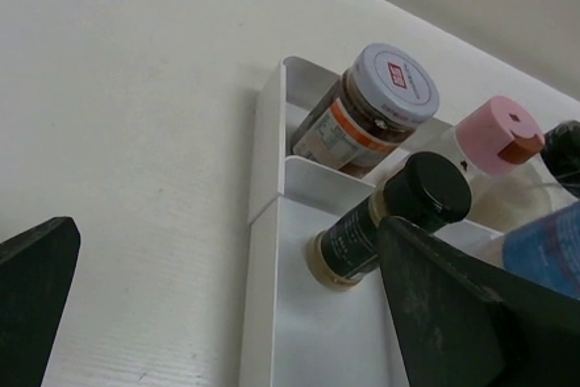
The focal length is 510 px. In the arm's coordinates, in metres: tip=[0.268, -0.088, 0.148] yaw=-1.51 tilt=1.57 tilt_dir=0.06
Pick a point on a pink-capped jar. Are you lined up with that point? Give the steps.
Pink-capped jar: at (497, 137)
Going straight down, the gripper lands at: (103, 371)
Offset right in the image ≈ 0.201 m
Offset up in the image ≈ 0.143 m
Image right, in the arm's axes = (cos(yaw), sin(yaw)) = (cos(-1.51), sin(-1.51)) = (0.061, -0.998)
Image up, in the arm's axes = (-sin(yaw), cos(yaw)) = (0.998, 0.061)
Move = offset right × image right + offset up × image up = 0.201 × (0.061, -0.998) + 0.143 × (0.998, 0.061) = (0.155, -0.192) m
Goal = tip + move = (0.268, -0.088) + (0.155, -0.192) = (0.423, -0.280) m
Length of the move = √(0.155² + (-0.192)²) = 0.247 m
Lined up (within 0.02 m)? 0.247 ≥ 0.02, so no
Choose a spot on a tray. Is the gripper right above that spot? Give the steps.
Tray: at (320, 361)
Going straight down, the gripper lands at: (103, 371)
Offset right in the image ≈ 0.123 m
Offset up in the image ≈ 0.023 m
Image right, in the arm's axes = (cos(yaw), sin(yaw)) = (cos(-1.51), sin(-1.51)) = (0.061, -0.998)
Image up, in the arm's axes = (-sin(yaw), cos(yaw)) = (0.998, 0.061)
Move = offset right × image right + offset up × image up = 0.123 × (0.061, -0.998) + 0.023 × (0.998, 0.061) = (0.030, -0.121) m
Goal = tip + move = (0.268, -0.088) + (0.030, -0.121) = (0.298, -0.209) m
Length of the move = √(0.030² + (-0.121)²) = 0.125 m
Lined up (within 0.02 m)? 0.125 ≥ 0.02, so no
